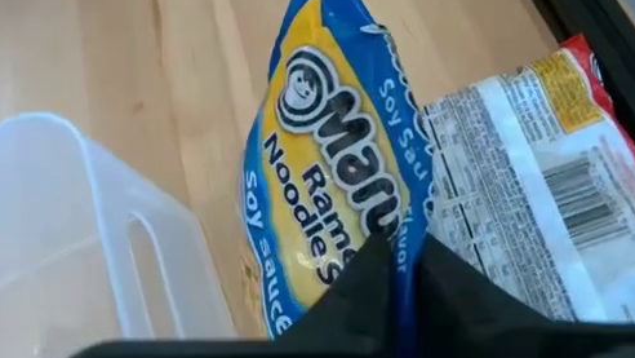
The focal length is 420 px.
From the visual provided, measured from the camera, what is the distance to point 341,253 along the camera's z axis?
0.111 m

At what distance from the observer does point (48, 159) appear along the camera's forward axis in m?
0.172

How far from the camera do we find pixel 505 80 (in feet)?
0.508

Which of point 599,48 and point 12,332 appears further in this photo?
point 12,332

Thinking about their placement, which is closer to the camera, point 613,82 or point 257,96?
point 613,82

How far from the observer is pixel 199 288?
193mm

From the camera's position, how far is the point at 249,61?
0.746ft

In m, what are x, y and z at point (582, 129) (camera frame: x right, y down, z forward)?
(0.091, -0.017, 0.138)

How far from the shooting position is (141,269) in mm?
203

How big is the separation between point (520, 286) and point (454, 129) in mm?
60

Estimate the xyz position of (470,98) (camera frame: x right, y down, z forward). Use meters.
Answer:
(0.059, -0.031, 0.158)

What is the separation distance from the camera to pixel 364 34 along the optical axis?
0.109 metres

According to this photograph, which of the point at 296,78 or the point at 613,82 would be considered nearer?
the point at 296,78

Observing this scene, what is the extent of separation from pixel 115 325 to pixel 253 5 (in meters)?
0.178

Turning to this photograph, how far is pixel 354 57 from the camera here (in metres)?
0.110

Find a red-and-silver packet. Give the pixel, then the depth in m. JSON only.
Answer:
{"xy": [544, 199], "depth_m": 0.135}

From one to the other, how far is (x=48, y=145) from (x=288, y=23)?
10.0 cm

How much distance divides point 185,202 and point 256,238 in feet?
0.304
